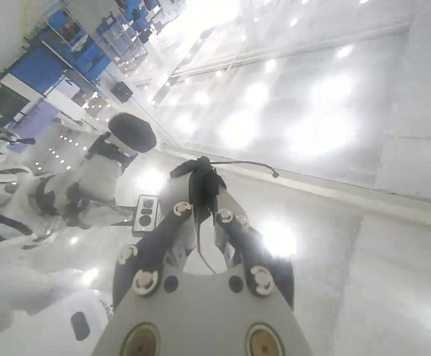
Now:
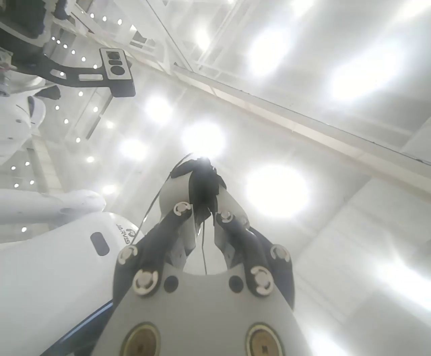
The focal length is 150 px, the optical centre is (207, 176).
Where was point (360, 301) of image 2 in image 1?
out of view
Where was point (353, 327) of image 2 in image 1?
out of view
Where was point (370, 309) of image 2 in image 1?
out of view
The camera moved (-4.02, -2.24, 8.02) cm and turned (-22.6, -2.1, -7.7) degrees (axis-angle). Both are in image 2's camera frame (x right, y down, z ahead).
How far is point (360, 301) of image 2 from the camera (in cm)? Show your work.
Same point in image 1: out of view, so can't triangulate
Estimated depth ≈ 160.9 cm
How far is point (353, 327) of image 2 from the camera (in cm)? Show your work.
Same point in image 1: out of view, so can't triangulate
Estimated depth ≈ 160.1 cm
